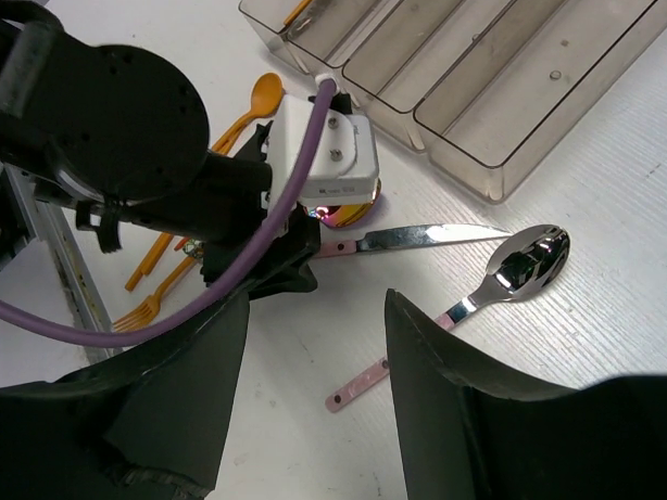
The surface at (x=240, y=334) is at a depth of 140 mm.
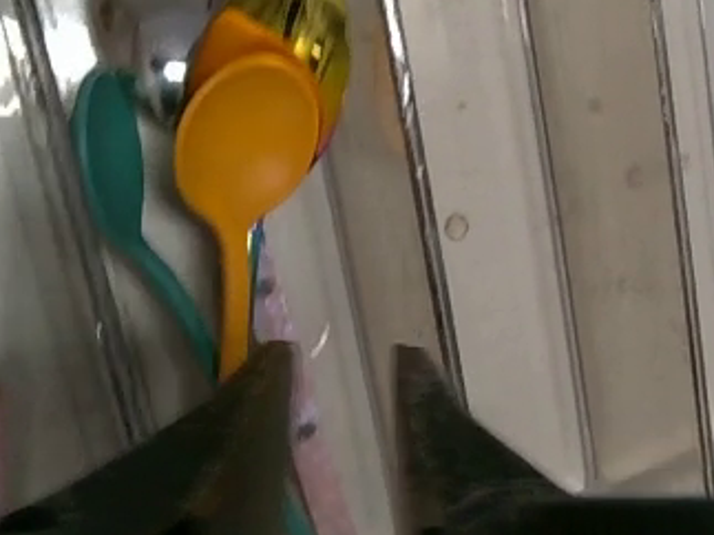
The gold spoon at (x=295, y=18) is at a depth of 208 mm.
